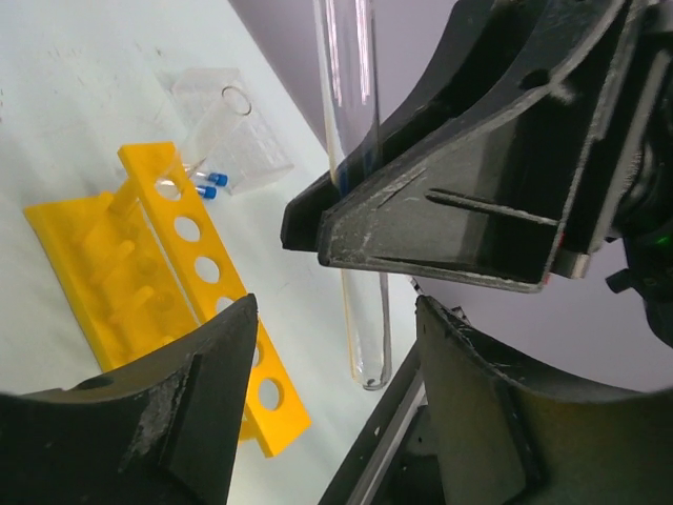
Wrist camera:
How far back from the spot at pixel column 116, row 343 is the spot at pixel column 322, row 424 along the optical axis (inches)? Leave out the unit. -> 4.6
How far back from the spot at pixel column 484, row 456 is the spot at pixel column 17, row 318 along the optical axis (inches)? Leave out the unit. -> 7.5
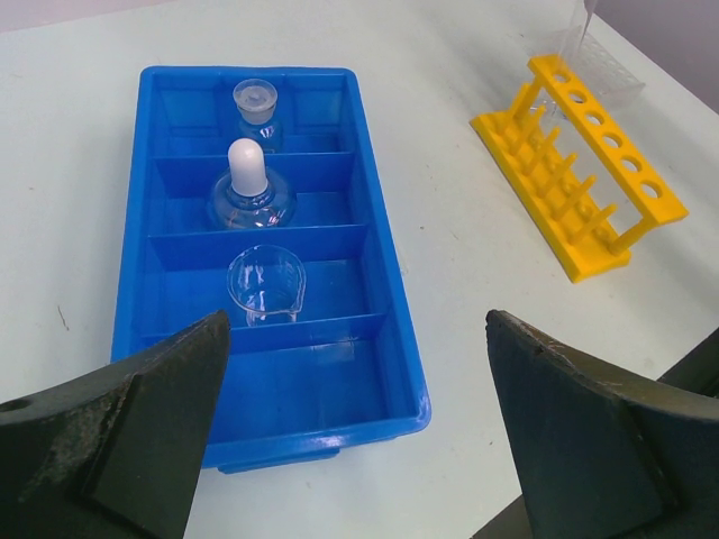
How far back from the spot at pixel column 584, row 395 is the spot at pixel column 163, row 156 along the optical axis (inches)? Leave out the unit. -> 11.5
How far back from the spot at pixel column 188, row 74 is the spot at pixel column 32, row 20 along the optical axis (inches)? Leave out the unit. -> 4.0
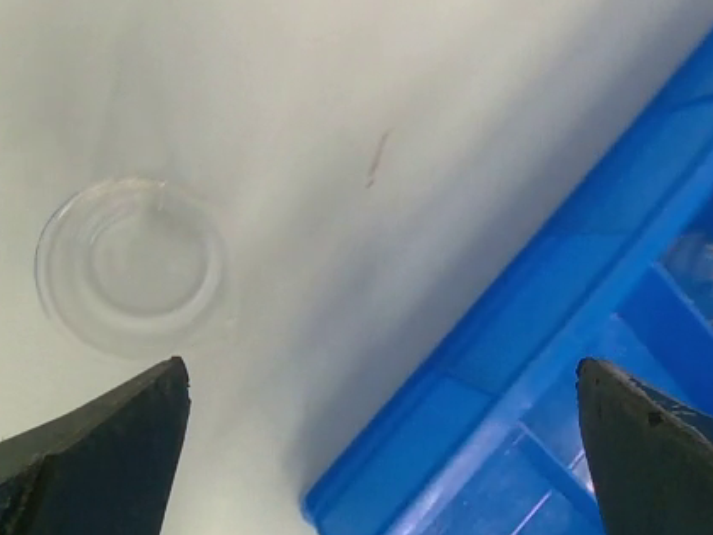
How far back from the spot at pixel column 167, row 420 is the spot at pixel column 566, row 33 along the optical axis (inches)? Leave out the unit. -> 6.8
